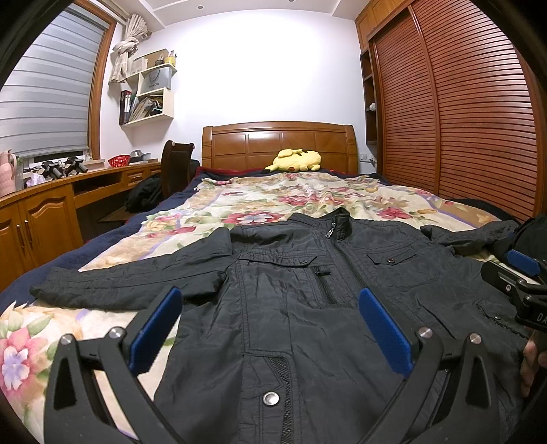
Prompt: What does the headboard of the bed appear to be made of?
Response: Wood

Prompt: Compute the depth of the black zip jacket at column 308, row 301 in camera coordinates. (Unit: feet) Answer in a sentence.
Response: Measured from the camera, the black zip jacket at column 308, row 301 is 0.9 ft away.

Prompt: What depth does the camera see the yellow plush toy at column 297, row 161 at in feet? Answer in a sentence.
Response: The distance from the camera to the yellow plush toy at column 297, row 161 is 5.4 ft.

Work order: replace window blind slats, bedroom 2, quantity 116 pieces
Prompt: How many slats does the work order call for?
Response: 116 pieces

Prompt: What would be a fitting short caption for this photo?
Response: Dark jacket spread on a bed

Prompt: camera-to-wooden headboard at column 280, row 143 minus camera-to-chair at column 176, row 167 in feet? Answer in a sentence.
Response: Compared with the chair at column 176, row 167, the wooden headboard at column 280, row 143 is farther from the lens by 1.7 ft.

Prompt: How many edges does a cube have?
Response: 12 edges

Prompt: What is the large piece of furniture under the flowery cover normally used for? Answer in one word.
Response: Sleeping

